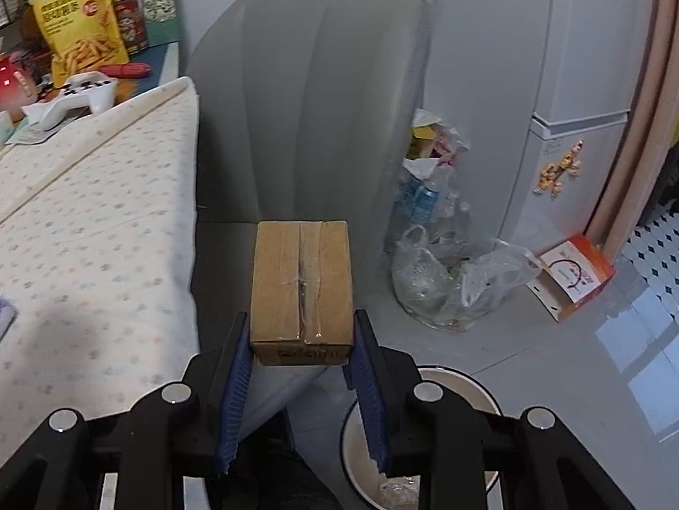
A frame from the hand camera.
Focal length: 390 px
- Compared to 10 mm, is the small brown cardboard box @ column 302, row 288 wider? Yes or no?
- yes
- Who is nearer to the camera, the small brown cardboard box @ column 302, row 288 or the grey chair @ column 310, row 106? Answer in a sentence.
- Of the small brown cardboard box @ column 302, row 288 and the grey chair @ column 310, row 106, the one in front from the camera's view is the small brown cardboard box.
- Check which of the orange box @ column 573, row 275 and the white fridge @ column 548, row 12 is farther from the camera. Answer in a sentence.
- Comparing the white fridge @ column 548, row 12 and the orange box @ column 573, row 275, the more distant object is the orange box.
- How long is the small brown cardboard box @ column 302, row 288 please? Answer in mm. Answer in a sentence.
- At full length, the small brown cardboard box @ column 302, row 288 measures close to 48 mm.
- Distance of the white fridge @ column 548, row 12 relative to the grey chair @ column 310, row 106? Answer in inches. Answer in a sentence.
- The direct distance between the grey chair @ column 310, row 106 and the white fridge @ column 548, row 12 works out to 22.4 in.
